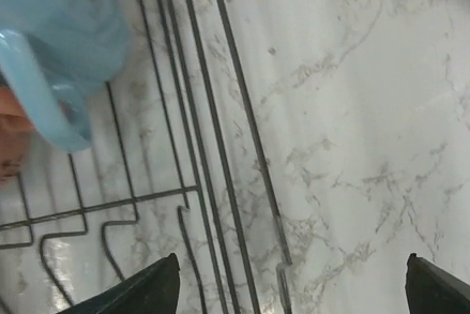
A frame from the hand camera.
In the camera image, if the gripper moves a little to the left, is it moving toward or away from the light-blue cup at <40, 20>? toward
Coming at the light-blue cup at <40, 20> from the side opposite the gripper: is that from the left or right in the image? left
